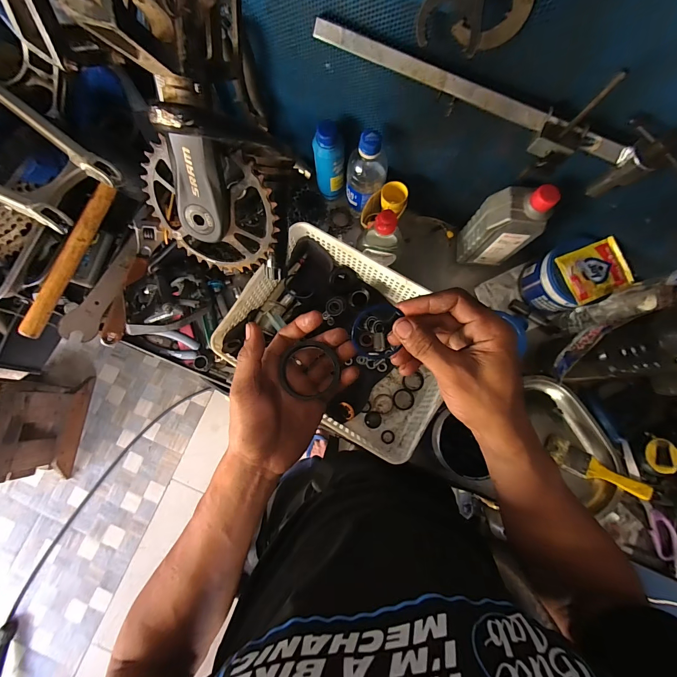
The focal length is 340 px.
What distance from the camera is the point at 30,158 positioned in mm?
482

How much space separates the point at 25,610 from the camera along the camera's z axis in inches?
47.55

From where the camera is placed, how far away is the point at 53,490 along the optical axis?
1.295 m

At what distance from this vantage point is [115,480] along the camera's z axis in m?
1.306

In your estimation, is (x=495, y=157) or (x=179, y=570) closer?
(x=179, y=570)

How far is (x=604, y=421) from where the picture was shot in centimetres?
53.4

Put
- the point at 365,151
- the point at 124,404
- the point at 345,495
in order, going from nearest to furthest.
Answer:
the point at 345,495
the point at 365,151
the point at 124,404

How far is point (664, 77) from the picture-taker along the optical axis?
313 millimetres

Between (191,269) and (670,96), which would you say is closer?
(670,96)

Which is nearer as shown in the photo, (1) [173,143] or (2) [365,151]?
(1) [173,143]

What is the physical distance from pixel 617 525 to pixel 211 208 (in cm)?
71.2

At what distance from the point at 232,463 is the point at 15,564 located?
158.9 cm

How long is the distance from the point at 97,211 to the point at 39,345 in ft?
1.415

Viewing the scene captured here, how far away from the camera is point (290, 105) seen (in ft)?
1.696

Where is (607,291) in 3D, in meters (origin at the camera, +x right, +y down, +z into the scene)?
(0.402, -0.071, 0.501)

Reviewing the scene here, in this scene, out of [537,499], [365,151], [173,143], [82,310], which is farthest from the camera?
[82,310]

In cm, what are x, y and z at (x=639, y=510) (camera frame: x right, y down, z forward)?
(46.6, 26.7, 52.1)

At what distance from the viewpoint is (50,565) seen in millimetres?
1244

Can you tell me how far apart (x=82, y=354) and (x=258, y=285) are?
4.125 ft

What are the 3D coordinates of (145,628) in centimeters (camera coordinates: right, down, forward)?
(-17.3, 26.0, 30.1)

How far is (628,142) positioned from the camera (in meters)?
0.359

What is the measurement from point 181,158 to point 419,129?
1.138ft

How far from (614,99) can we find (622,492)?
524mm
